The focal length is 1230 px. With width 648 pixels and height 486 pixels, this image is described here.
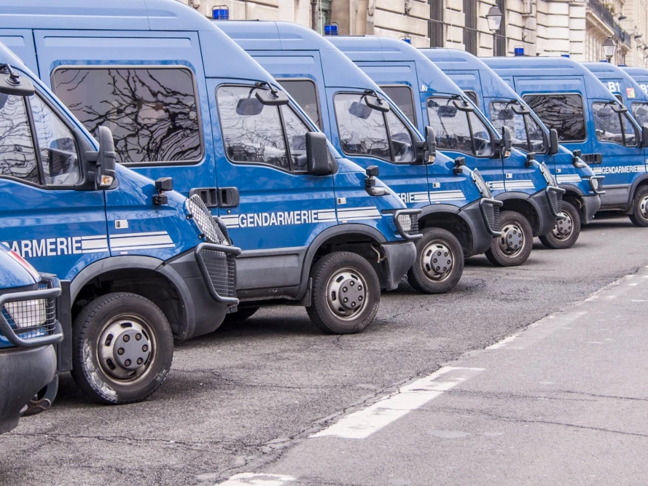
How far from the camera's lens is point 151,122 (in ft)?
29.8

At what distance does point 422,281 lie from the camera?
1298cm

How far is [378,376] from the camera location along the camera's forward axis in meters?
8.16

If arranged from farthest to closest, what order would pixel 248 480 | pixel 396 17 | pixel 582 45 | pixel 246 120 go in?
pixel 582 45
pixel 396 17
pixel 246 120
pixel 248 480

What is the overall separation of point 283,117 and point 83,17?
175 cm

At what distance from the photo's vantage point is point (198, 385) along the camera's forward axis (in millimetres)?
7954

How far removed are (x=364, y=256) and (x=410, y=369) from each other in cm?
236

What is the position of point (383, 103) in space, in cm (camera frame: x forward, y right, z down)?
(1187, 57, -134)

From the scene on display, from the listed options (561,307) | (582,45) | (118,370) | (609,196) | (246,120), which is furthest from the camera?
(582,45)

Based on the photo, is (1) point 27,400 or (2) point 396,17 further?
(2) point 396,17

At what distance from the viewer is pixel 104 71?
29.2 ft

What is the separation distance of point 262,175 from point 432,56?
26.0 ft

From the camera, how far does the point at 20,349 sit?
5.43 metres

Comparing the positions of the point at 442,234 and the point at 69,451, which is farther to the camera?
the point at 442,234

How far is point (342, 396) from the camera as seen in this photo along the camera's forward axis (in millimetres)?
7479

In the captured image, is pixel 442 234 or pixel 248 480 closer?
pixel 248 480

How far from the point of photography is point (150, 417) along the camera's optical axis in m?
6.98

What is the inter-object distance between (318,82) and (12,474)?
6826 millimetres

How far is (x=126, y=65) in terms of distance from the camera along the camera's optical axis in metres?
8.95

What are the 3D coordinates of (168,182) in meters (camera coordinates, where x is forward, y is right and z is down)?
(7.46, -0.94, -0.37)

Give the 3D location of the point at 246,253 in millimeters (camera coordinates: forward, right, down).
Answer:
(9555, -604, 85)

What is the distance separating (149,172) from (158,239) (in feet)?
5.33

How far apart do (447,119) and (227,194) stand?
5.74 meters
